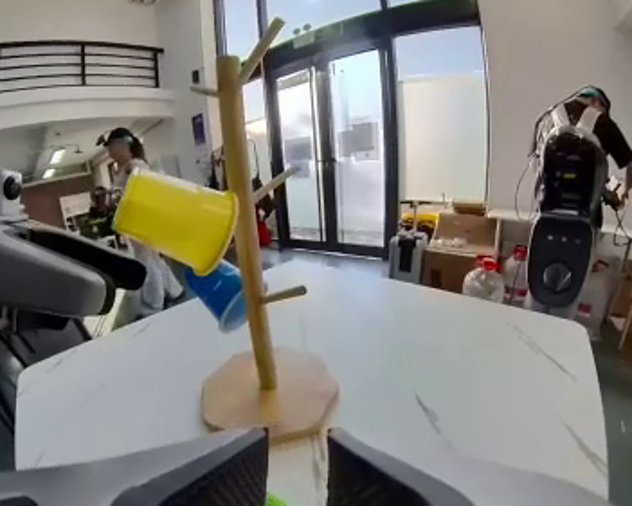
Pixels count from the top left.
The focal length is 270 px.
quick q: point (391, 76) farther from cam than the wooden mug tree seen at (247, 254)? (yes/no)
Yes.
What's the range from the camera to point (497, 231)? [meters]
1.780 m.
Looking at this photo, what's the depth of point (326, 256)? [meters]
3.516 m.
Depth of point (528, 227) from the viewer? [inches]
69.0 in.
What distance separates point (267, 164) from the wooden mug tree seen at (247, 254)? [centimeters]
372.1 cm.
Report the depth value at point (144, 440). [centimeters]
21.1 cm.
